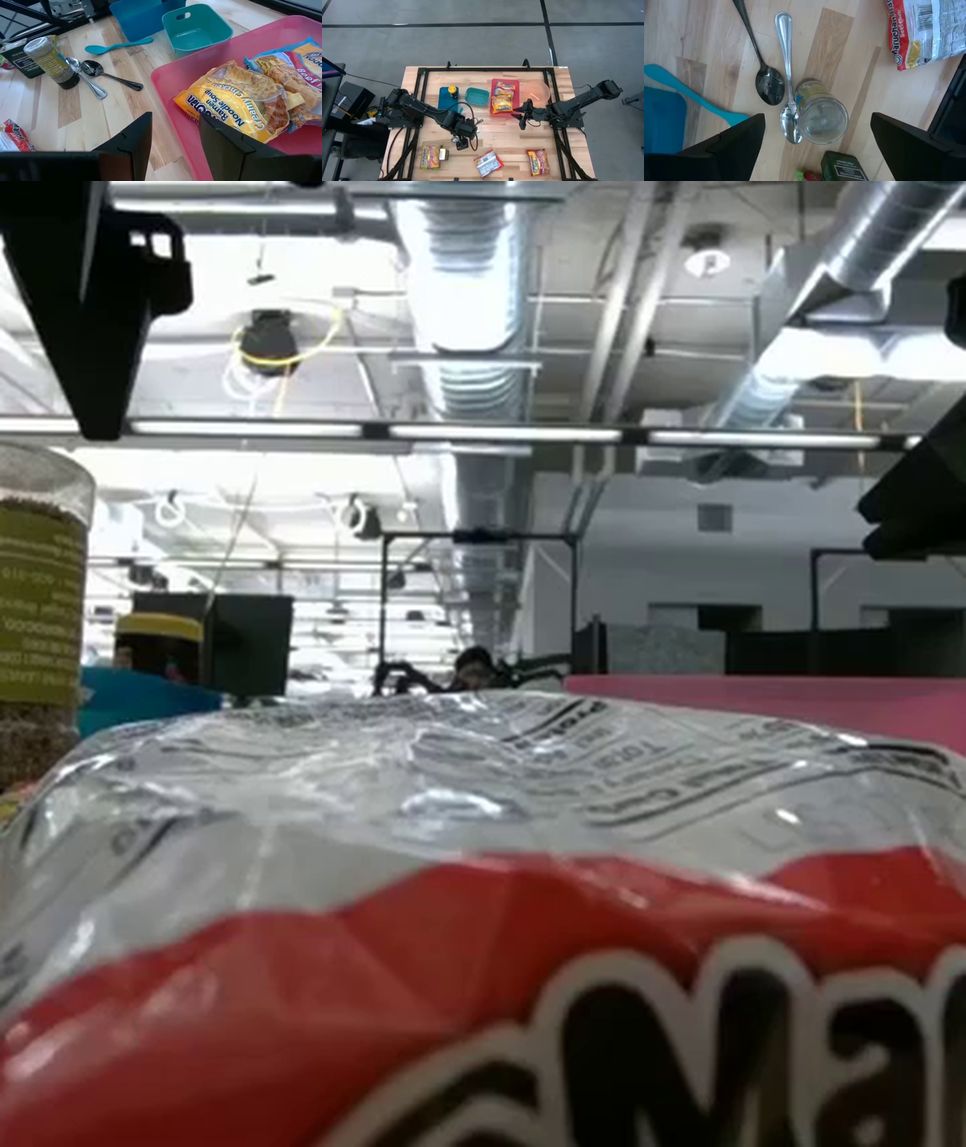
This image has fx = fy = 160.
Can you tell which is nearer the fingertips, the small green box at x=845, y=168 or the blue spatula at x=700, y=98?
small green box

